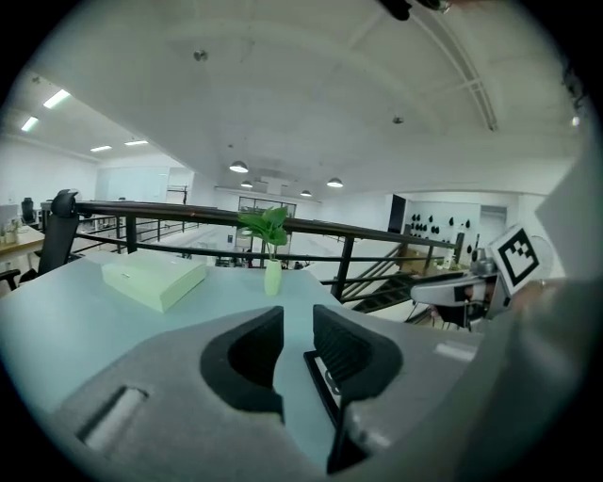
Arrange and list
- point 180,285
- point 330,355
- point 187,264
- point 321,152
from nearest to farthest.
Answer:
point 330,355 < point 180,285 < point 187,264 < point 321,152

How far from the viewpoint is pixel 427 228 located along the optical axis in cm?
415.0

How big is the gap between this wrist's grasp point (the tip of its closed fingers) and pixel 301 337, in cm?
26.3

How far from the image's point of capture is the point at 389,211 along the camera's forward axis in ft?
14.55

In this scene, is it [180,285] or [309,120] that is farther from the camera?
[309,120]

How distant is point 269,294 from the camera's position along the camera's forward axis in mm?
453

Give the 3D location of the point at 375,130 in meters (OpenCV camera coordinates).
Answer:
(1.911, -2.735, 2.875)

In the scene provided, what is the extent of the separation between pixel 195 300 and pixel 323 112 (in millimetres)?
3989

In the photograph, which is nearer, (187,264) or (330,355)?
(330,355)

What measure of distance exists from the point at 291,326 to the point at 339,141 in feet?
15.49

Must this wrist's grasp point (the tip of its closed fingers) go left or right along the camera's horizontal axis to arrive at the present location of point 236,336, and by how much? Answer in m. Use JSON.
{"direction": "left", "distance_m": 0.040}

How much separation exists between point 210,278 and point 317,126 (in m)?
4.21

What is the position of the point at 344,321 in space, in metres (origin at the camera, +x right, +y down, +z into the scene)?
(0.025, 0.049, 0.073)

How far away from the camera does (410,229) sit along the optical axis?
185.44 inches

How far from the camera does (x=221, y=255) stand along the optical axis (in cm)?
70.5

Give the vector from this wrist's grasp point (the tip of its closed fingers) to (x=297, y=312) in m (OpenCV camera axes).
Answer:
(-0.019, 0.171, 0.281)

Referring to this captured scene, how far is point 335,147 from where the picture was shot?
3988 millimetres

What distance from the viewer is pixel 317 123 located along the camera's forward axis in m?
3.10

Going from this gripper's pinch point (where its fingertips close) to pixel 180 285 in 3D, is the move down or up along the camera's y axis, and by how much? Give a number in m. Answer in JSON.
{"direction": "down", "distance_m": 0.090}

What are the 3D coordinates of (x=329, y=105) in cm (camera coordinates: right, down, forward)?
(63.5, -293.1, 245.9)

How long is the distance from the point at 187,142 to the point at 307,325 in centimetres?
423.4

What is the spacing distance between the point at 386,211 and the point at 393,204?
369 millimetres

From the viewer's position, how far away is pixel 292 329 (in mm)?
319

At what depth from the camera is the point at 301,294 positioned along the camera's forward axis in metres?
0.50

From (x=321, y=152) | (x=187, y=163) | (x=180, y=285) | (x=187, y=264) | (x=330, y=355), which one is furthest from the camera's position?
(x=321, y=152)

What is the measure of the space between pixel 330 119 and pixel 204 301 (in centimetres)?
414.2
